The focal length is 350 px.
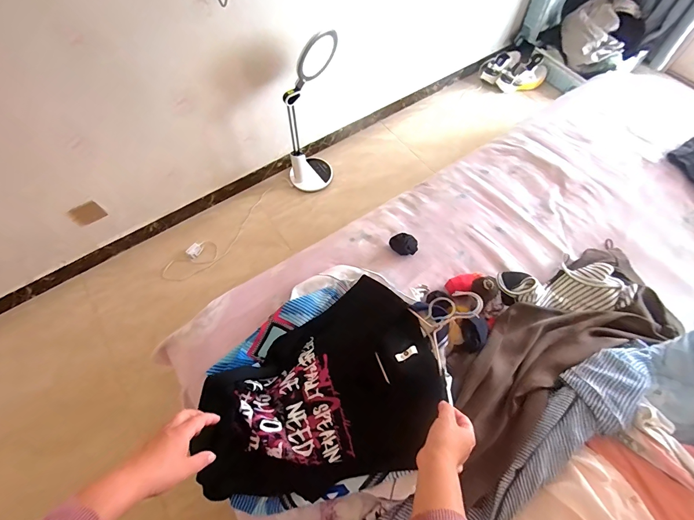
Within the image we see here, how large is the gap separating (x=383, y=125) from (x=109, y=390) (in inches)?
63.79

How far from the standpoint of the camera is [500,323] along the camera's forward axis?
0.790 meters

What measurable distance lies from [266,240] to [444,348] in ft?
3.439

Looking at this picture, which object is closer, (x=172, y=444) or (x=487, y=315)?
(x=172, y=444)

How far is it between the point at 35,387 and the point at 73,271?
0.432m

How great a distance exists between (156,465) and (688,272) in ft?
4.002

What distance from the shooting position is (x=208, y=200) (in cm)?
151.2

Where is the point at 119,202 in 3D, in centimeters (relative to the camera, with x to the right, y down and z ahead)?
(-85.5, -21.4, 130.6)

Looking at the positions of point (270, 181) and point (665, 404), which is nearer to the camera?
point (665, 404)

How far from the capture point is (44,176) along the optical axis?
105.9cm

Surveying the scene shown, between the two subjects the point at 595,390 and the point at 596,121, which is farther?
the point at 596,121

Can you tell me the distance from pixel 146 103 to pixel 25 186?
0.430m

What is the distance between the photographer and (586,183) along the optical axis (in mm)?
1007

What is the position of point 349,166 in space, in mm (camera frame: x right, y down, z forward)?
(12, -435, 1619)

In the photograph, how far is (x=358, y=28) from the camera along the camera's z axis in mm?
1338

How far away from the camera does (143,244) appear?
143.4cm

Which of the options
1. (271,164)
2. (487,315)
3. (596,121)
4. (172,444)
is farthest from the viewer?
(271,164)

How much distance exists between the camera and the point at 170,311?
1.418 metres

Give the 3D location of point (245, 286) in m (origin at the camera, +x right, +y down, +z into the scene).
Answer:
(-0.277, 0.072, 0.949)

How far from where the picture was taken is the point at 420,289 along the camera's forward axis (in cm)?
85.9

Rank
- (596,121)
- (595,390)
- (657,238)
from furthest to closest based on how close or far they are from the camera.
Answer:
(596,121), (657,238), (595,390)

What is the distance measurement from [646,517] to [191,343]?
0.932m

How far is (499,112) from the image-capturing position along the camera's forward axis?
5.740ft
